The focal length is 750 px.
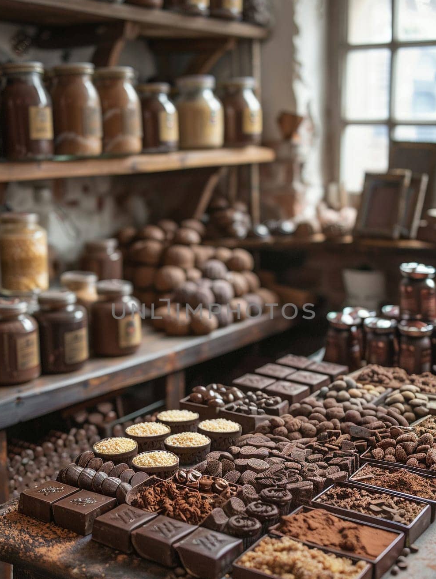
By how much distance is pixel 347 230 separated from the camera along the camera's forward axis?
3.66 m

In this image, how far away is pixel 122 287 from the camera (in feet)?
9.40

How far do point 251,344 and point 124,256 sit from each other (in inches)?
31.7

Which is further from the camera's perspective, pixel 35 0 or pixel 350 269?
pixel 350 269

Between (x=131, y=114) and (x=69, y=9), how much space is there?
43 centimetres

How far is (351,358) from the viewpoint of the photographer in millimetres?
2694

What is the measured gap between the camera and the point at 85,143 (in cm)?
274

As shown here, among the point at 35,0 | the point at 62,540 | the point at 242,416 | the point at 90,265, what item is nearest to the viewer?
the point at 62,540

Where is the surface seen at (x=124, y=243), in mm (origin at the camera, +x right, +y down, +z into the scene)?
(-453, -223, 3613)

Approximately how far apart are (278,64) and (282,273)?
1.07 meters

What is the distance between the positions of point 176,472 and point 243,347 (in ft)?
6.82

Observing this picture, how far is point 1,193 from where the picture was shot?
2644 mm

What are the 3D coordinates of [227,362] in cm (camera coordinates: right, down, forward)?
(5, 37, 373)

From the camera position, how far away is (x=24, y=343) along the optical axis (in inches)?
98.5

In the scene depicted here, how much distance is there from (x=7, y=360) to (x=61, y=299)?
0.97 ft

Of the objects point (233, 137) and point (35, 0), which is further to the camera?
point (233, 137)

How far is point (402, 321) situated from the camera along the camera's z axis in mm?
2691

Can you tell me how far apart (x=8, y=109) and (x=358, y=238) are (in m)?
1.79

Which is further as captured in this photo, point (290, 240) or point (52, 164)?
point (290, 240)

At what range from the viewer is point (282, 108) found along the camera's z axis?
388cm

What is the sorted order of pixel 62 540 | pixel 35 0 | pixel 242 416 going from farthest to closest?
pixel 35 0 → pixel 242 416 → pixel 62 540

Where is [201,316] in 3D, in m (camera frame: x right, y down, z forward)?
(-0.07, 0.12, 3.17)

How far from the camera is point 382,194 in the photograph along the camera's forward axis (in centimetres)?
356
